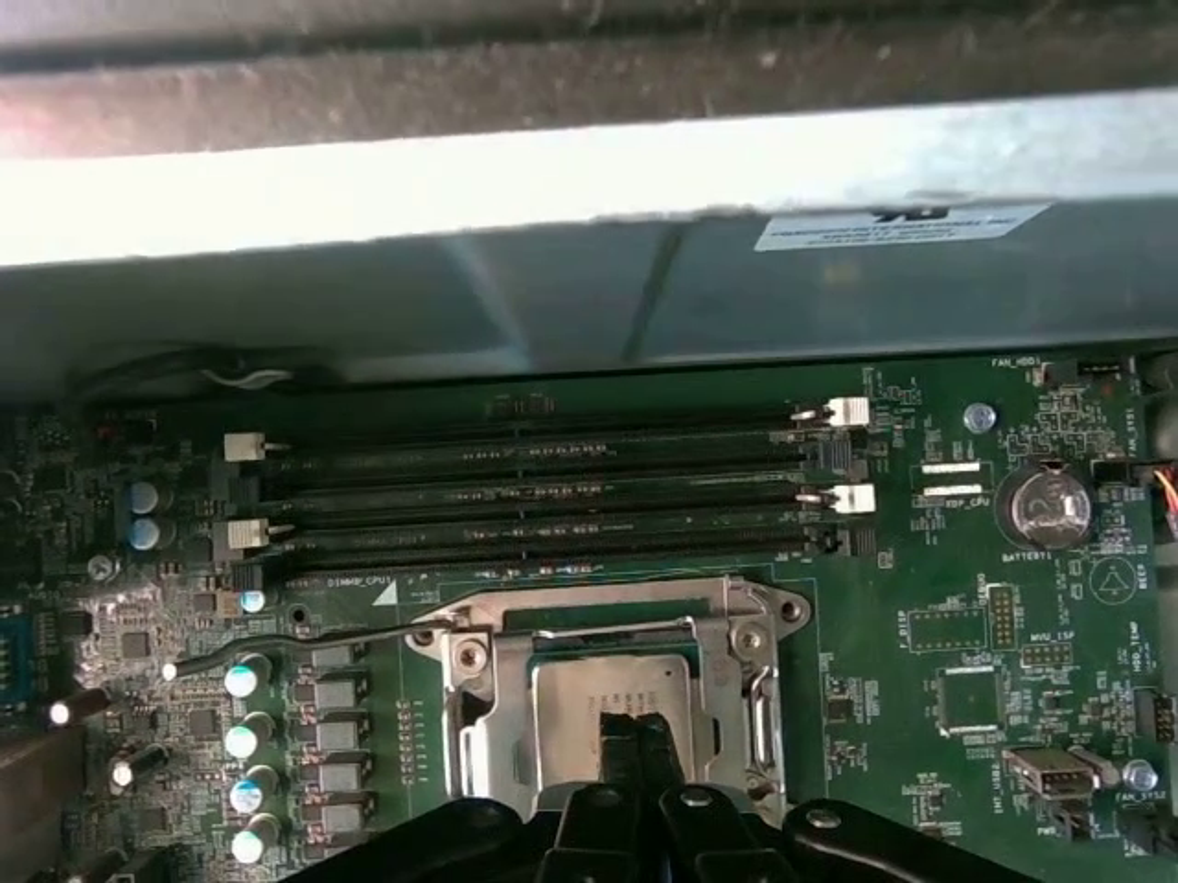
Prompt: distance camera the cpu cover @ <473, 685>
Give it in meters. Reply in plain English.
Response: Looking through the camera, the cpu cover @ <473, 685> is about 0.183m away.

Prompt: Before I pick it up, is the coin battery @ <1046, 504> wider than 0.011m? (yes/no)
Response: Yes

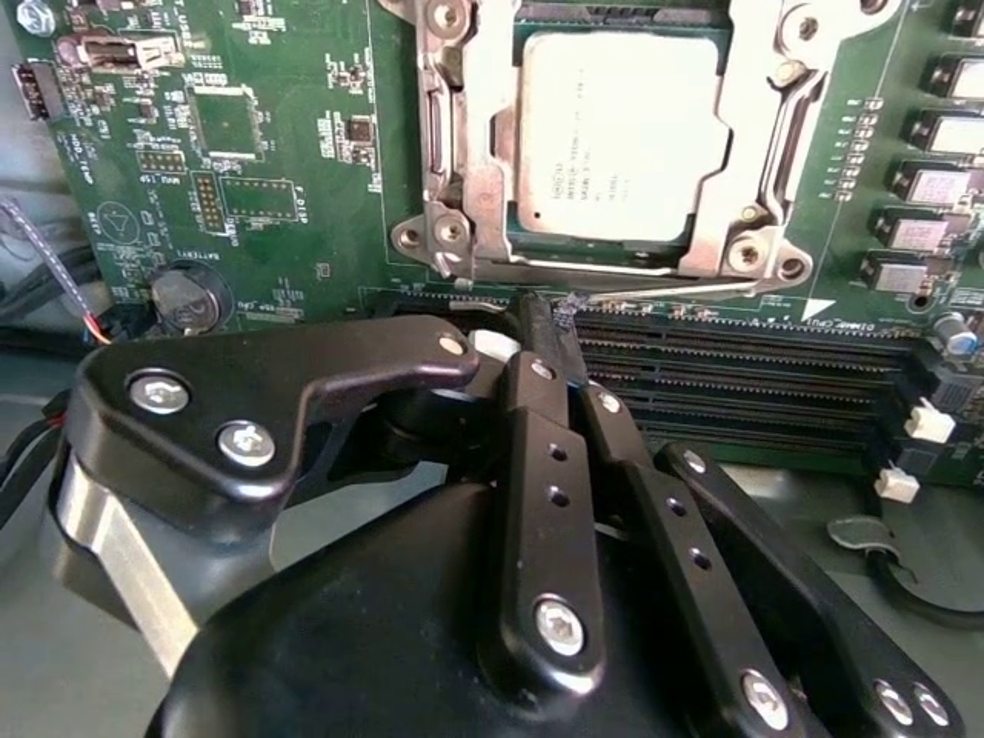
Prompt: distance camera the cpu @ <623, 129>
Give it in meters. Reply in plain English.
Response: Looking through the camera, the cpu @ <623, 129> is about 0.128m away.

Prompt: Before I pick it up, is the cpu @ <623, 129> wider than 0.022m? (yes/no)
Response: Yes

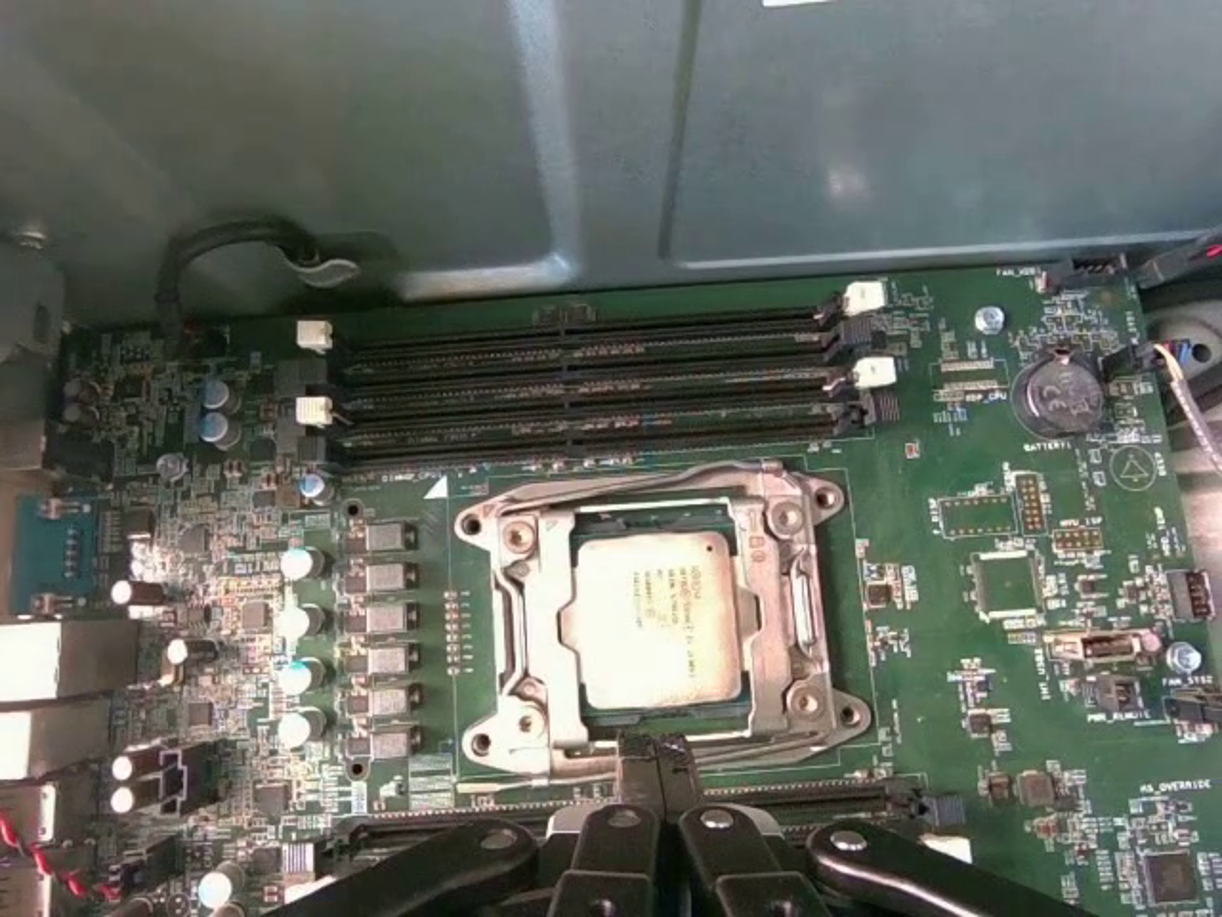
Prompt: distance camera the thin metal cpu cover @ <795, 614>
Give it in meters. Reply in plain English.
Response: Looking through the camera, the thin metal cpu cover @ <795, 614> is about 0.191m away.

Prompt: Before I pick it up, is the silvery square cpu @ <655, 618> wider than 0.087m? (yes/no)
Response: No

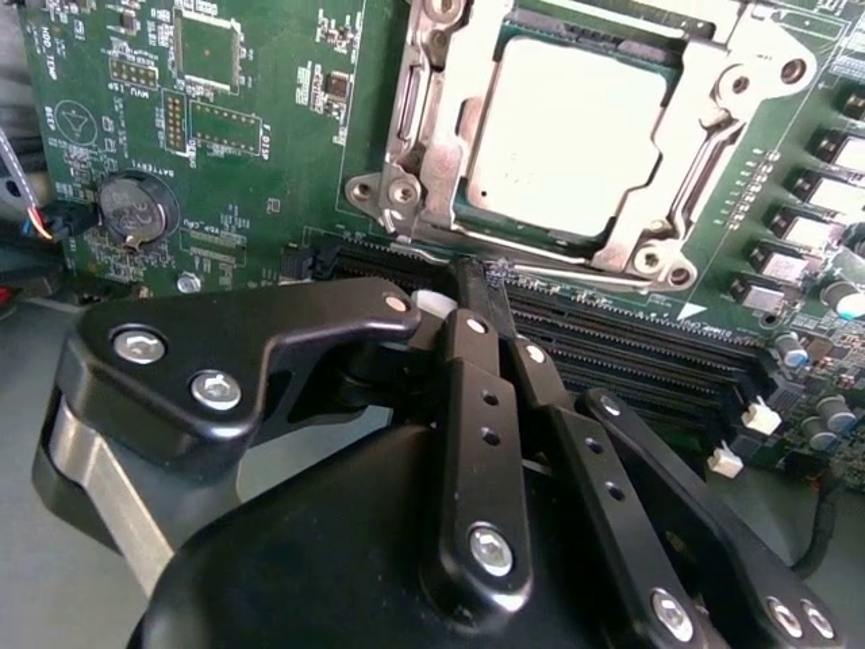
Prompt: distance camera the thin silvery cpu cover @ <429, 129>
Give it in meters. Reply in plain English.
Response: Looking through the camera, the thin silvery cpu cover @ <429, 129> is about 0.134m away.

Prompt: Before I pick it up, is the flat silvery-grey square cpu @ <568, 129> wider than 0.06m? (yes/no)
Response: No

